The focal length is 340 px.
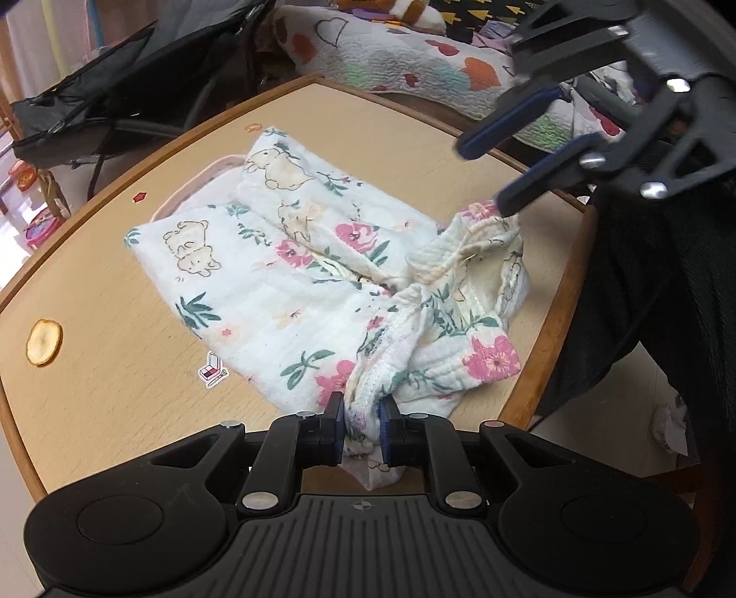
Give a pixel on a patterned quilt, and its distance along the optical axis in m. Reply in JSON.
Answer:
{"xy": [391, 51], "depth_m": 0.708}

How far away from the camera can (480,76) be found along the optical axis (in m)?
0.658

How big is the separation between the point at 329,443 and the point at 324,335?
74mm

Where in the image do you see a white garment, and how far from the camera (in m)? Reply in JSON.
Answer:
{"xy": [276, 276], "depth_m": 0.187}

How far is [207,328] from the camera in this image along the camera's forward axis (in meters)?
0.173

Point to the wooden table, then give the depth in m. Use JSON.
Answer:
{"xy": [115, 368], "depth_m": 0.170}

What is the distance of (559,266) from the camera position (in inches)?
9.58

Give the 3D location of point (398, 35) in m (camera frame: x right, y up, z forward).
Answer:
(0.092, 0.770, 0.701)

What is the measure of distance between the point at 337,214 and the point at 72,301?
0.207m

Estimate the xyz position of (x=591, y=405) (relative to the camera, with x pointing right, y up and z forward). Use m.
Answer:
(0.640, -0.240, 0.807)

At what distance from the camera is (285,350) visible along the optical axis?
0.549ft

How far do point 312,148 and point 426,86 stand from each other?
0.696 meters

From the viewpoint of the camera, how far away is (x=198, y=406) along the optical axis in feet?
0.543

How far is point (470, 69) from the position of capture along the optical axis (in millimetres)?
661

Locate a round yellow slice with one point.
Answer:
[44,342]

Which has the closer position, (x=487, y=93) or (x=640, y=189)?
(x=640, y=189)

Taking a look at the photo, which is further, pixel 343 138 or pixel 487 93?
pixel 487 93

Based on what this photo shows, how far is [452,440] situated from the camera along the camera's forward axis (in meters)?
0.091

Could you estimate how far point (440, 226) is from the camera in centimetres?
23.6

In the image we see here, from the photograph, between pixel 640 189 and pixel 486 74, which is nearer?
pixel 640 189

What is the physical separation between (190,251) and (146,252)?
33mm
